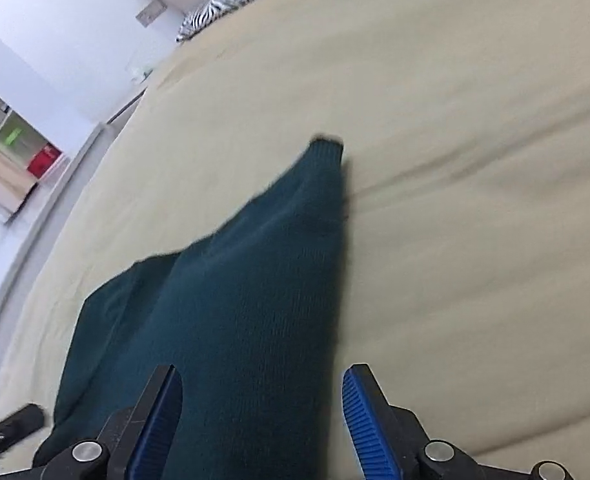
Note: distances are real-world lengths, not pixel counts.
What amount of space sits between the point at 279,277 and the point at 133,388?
0.124 m

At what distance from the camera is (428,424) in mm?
160

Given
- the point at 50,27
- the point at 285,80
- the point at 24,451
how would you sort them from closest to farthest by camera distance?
the point at 24,451
the point at 285,80
the point at 50,27

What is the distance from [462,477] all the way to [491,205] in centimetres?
18.7

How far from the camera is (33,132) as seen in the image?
231.5 centimetres

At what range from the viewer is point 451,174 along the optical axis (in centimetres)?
25.4

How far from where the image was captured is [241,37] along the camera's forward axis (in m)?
0.929

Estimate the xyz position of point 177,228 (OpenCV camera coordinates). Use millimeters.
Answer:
(-129, -14, 431)

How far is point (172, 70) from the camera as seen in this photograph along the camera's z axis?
1227 mm

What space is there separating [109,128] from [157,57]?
21.73 inches

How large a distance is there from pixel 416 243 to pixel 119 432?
19.5cm

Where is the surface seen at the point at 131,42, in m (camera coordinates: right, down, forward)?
(-0.934, -1.195, 2.051)

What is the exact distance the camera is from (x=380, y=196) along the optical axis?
280mm

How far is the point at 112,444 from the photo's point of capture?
3.01 inches

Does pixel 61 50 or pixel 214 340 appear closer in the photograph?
pixel 214 340

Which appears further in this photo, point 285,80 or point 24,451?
point 285,80

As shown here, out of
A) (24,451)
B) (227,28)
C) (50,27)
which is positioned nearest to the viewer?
(24,451)

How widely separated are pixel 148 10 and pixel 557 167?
2.310 meters

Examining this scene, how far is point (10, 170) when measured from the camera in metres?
2.292

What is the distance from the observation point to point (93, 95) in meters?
2.218

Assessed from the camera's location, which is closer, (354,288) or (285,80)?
(354,288)

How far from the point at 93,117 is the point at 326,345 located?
98.86 inches

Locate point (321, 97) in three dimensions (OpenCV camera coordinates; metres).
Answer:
(0.032, -0.161, 0.438)
